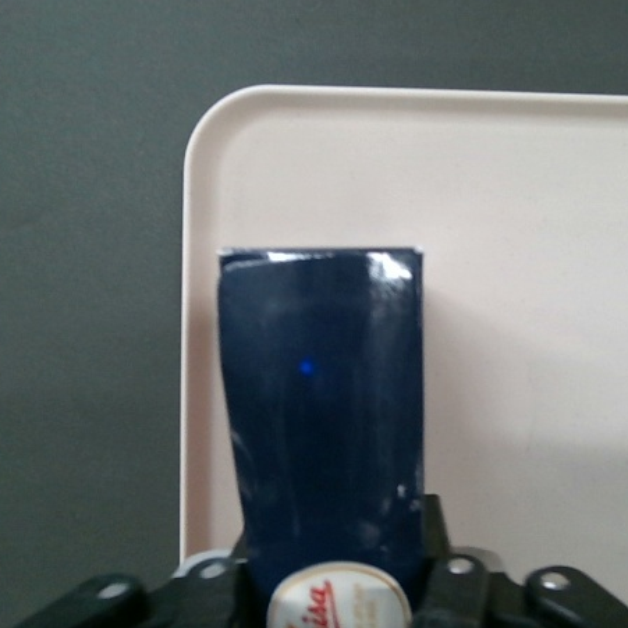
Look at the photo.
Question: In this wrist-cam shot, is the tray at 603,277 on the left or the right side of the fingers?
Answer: I'm going with right.

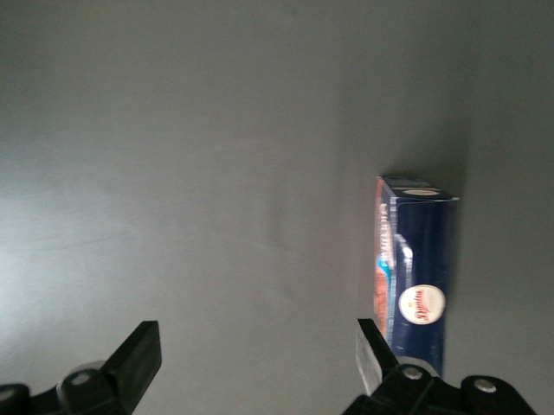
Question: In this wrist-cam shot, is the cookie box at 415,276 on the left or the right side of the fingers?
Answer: I'm going with right.

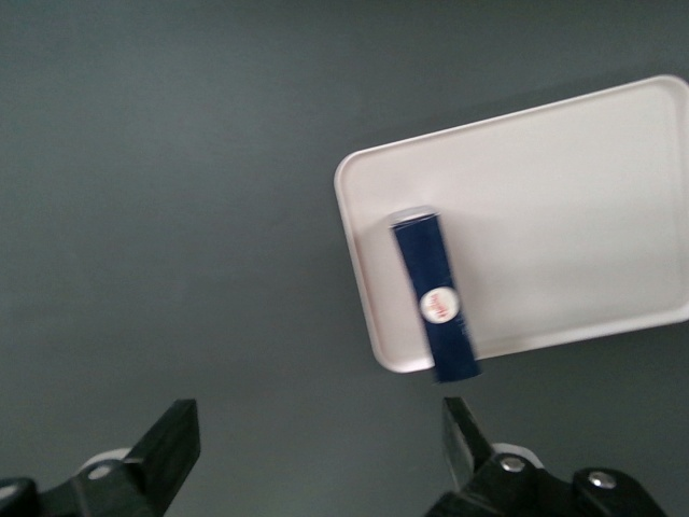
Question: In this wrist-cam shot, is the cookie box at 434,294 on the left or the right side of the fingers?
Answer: I'm going with right.

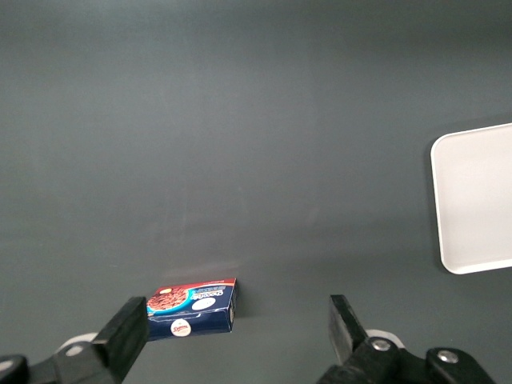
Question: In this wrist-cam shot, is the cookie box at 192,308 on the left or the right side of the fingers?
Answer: I'm going with left.

